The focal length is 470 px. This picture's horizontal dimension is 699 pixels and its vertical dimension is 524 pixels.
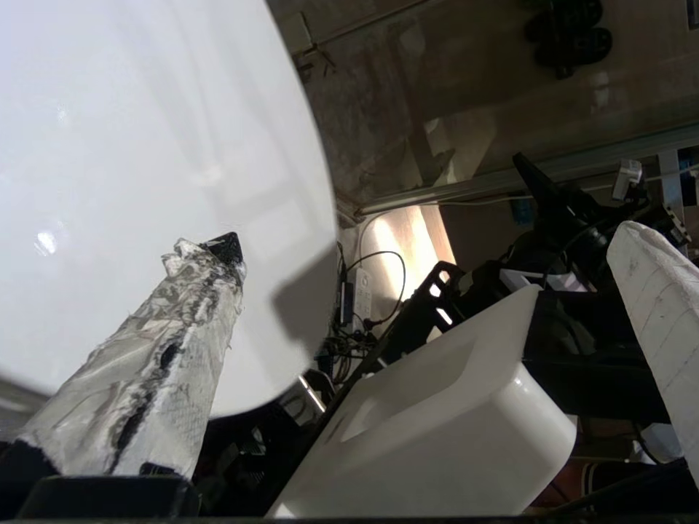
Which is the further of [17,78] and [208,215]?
[208,215]

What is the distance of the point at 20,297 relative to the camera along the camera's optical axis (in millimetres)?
265

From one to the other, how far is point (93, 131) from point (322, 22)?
0.499 m

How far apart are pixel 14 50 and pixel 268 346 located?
274mm

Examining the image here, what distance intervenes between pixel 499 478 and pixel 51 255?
0.303 meters

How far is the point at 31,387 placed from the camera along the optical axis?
26.2 cm

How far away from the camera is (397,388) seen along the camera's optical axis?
0.407 metres

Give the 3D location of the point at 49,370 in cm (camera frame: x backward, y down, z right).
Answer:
(-27.1, 6.0, -16.5)

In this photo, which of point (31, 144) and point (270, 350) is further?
point (270, 350)

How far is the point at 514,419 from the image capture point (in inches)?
10.92

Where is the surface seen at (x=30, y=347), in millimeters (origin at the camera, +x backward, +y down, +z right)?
(-265, 46, -171)

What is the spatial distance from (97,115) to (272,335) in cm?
22.4

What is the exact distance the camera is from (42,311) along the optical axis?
0.895ft

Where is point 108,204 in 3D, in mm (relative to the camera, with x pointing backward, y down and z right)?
(-319, -37, -156)

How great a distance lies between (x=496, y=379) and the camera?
0.949ft

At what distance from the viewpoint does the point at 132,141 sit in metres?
0.341

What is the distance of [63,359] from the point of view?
0.278m

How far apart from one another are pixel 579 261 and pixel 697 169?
91.2cm

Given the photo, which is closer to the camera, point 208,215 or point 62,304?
point 62,304

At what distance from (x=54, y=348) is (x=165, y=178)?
0.470 ft

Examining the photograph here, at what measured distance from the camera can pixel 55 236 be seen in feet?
0.939
